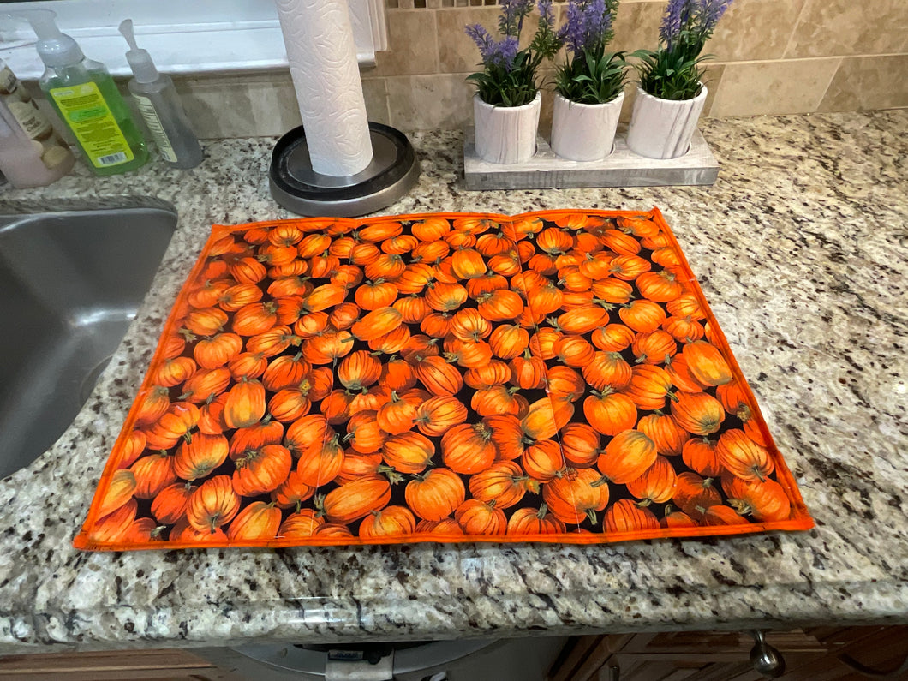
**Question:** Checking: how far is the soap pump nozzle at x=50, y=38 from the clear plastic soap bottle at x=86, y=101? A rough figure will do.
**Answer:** The distance from the soap pump nozzle at x=50, y=38 to the clear plastic soap bottle at x=86, y=101 is 70 millimeters.

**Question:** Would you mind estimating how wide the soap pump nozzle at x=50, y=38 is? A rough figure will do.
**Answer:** The soap pump nozzle at x=50, y=38 is roughly 32 millimeters across.

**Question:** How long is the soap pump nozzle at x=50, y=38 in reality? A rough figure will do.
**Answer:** The true length of the soap pump nozzle at x=50, y=38, not its pixel size, is 79 millimeters.

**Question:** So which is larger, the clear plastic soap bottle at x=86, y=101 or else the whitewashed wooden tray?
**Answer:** Between the clear plastic soap bottle at x=86, y=101 and the whitewashed wooden tray, the one that would be longer end to end is the whitewashed wooden tray.

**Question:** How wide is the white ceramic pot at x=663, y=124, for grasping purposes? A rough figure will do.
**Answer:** The breadth of the white ceramic pot at x=663, y=124 is about 96 millimeters.

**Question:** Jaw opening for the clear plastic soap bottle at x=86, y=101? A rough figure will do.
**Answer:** The clear plastic soap bottle at x=86, y=101 measures 75 millimeters across.

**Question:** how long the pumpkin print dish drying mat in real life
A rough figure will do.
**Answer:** The physical length of the pumpkin print dish drying mat comes to roughly 564 millimeters.

